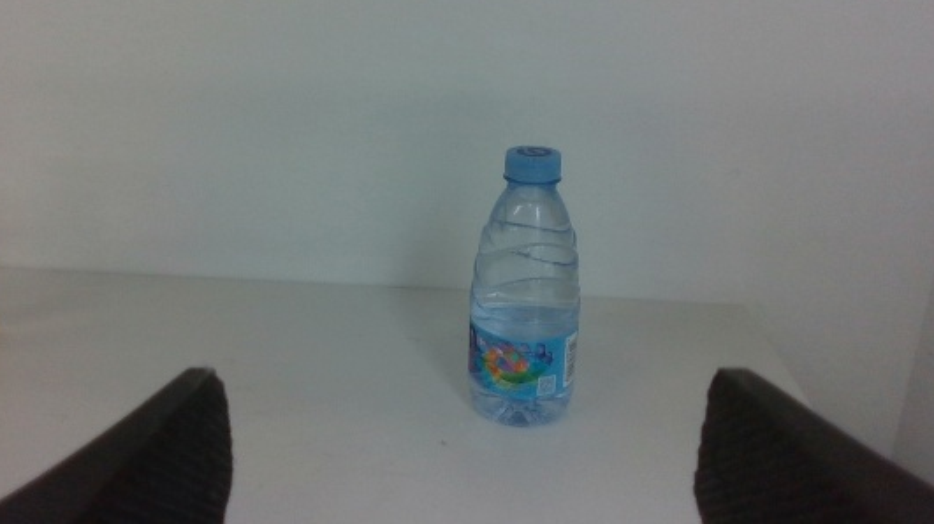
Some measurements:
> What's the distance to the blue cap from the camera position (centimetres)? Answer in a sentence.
From the viewpoint of this photo, the blue cap is 43.8 centimeters away.
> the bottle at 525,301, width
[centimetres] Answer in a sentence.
A grasp on the bottle at 525,301 requires a jaw opening of about 6.2 centimeters.
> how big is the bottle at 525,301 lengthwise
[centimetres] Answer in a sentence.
Taking its longest dimension, the bottle at 525,301 measures about 16.8 centimeters.
